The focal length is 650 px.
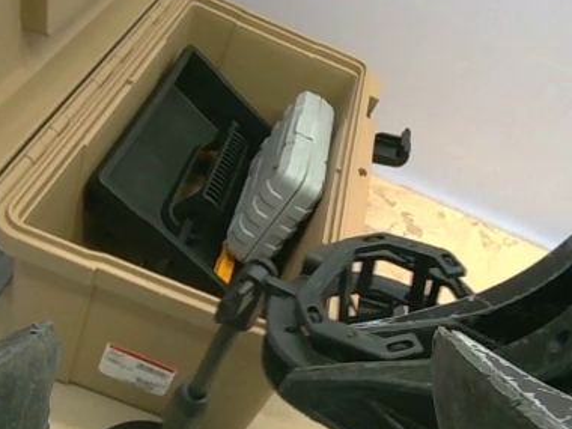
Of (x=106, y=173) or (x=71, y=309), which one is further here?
(x=106, y=173)

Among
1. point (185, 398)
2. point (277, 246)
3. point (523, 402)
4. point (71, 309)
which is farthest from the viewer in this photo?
point (277, 246)

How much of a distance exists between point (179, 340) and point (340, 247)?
190mm

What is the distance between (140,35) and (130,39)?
19 mm

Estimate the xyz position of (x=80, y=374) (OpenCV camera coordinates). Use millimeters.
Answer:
(-162, 126, 503)

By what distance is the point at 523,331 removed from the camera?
0.248 meters

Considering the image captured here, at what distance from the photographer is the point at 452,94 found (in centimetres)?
86.9

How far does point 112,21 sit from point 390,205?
1.498 ft

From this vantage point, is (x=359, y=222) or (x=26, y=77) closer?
(x=26, y=77)

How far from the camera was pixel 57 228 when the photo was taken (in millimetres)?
500

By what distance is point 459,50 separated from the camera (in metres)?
0.833

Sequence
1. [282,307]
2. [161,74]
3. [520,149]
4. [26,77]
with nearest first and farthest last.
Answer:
[282,307], [26,77], [161,74], [520,149]

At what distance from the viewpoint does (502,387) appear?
10.4cm

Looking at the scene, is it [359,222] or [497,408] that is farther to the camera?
[359,222]

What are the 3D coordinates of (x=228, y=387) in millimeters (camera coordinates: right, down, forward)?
(-43, 127, 472)

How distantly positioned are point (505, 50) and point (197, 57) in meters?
0.388

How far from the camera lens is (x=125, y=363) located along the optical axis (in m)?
0.480

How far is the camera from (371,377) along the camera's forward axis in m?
0.235

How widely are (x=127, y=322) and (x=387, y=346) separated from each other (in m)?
0.240

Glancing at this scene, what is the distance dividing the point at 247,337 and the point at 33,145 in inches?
7.73

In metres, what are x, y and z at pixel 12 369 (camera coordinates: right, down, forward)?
(-0.050, 0.028, 0.116)

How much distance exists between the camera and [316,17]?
838 mm

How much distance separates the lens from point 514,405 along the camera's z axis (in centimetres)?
9.7
